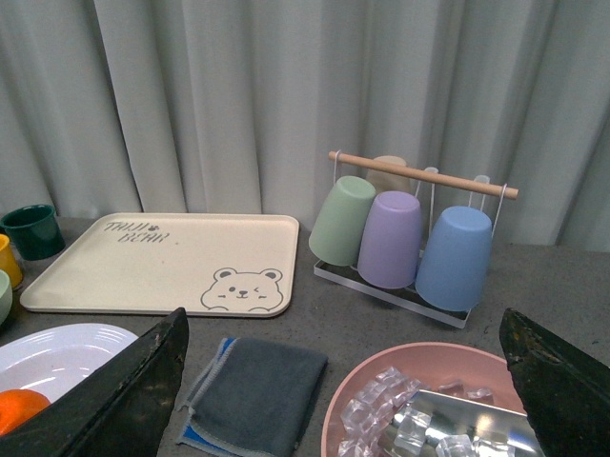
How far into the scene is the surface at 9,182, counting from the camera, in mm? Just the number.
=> 709
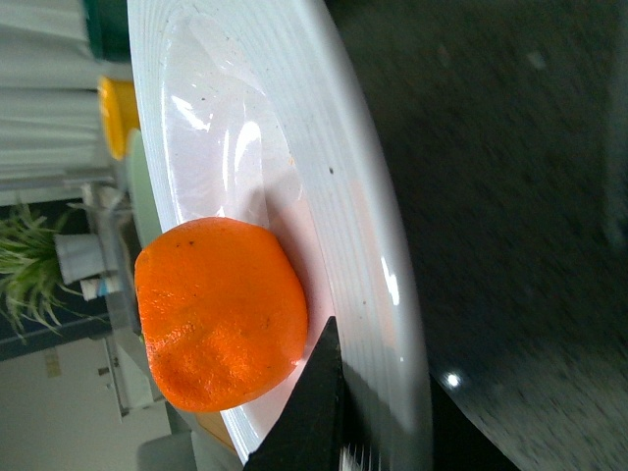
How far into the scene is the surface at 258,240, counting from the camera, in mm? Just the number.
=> 156
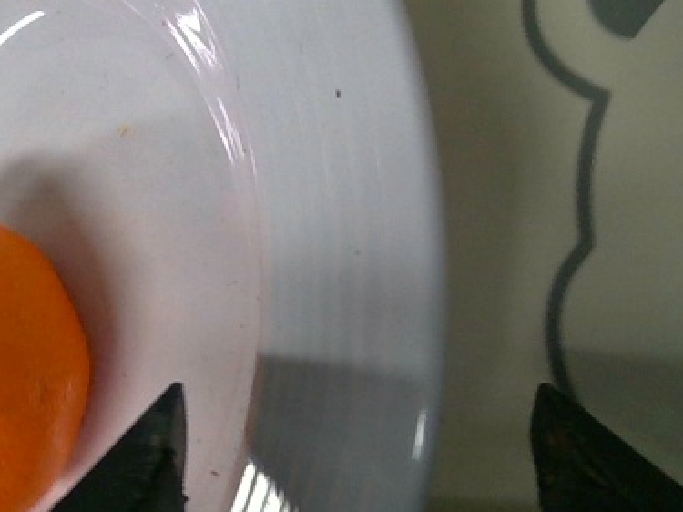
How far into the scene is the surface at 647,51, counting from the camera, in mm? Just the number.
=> 96
